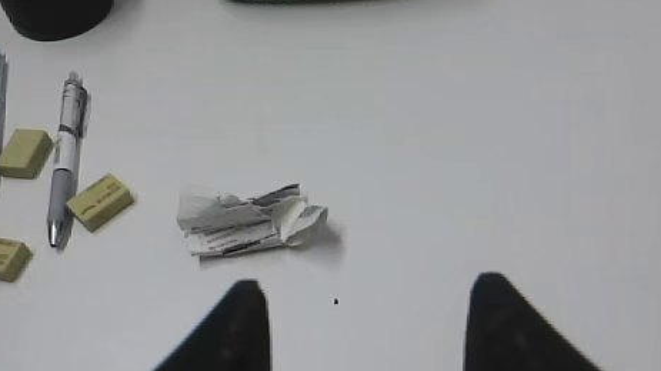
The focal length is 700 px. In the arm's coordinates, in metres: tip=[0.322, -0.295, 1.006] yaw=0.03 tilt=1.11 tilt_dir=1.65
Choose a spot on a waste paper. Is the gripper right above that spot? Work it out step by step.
Waste paper: pixel (249, 221)
Going straight down, the gripper lands: below the image
Error right in the image ≈ -0.081 m
Error up in the image ≈ 0.174 m
Image right, in the arm's axes = (cos(yaw), sin(yaw)) = (cos(0.03), sin(0.03)) = (1.000, 0.030)
Image up, in the arm's axes = (-sin(yaw), cos(yaw)) = (-0.030, 1.000)
Move = error right × image right + error up × image up = -0.081 × (1.000, 0.030) + 0.174 × (-0.030, 1.000) = (-0.086, 0.172) m
Target = tip + move = (0.322, -0.295) + (-0.086, 0.172) = (0.236, -0.123) m
Length of the move = √((-0.086)² + 0.172²) = 0.192 m
Lined up (within 0.02 m)? 0.192 ≥ 0.02, so no
